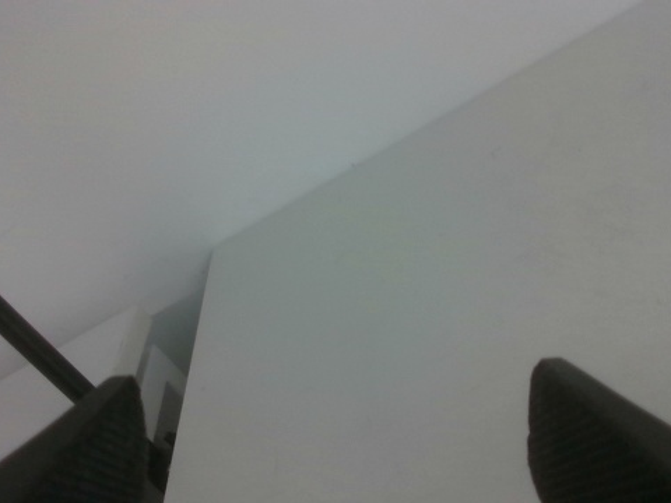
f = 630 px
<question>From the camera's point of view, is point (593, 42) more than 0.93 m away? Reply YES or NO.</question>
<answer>NO</answer>
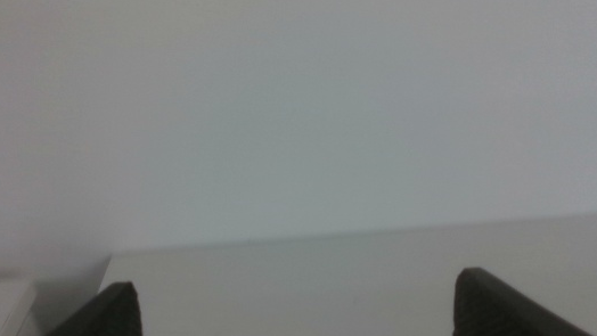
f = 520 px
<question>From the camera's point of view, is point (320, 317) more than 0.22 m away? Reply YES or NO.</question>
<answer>YES</answer>
